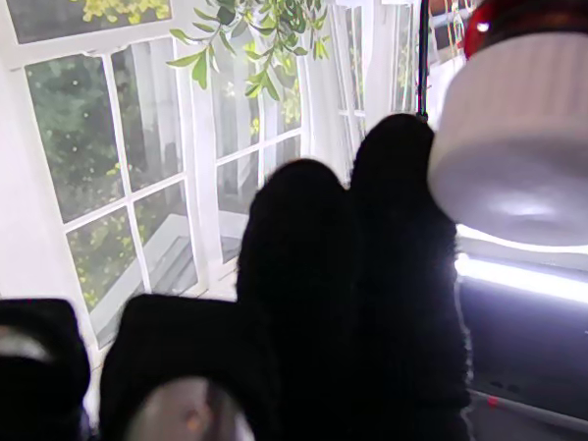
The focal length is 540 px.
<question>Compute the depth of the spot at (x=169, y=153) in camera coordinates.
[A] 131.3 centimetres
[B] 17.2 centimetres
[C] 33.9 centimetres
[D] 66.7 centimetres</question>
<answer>[D] 66.7 centimetres</answer>
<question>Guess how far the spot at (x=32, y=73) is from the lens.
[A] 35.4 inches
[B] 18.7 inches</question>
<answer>[B] 18.7 inches</answer>
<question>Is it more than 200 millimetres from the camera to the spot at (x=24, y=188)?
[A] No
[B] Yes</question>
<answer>[B] Yes</answer>
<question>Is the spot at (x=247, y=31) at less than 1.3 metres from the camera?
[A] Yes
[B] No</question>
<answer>[A] Yes</answer>
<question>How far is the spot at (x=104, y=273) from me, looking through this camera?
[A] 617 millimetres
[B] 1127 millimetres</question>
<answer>[A] 617 millimetres</answer>
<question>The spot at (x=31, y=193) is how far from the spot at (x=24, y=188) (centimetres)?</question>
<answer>1.1 centimetres.</answer>
